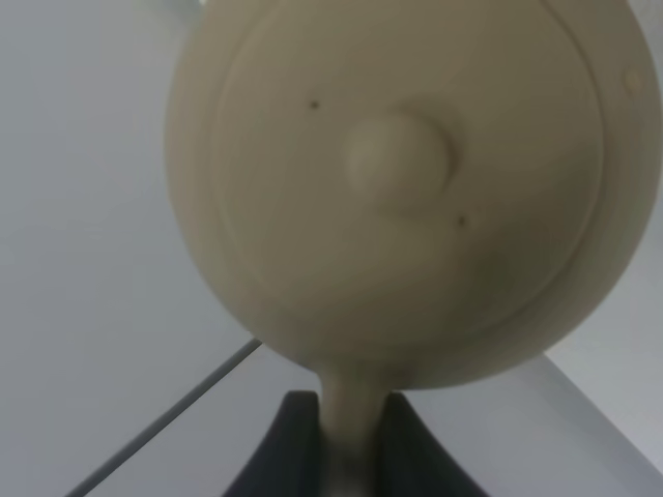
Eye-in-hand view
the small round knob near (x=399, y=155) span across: 0.6 inches
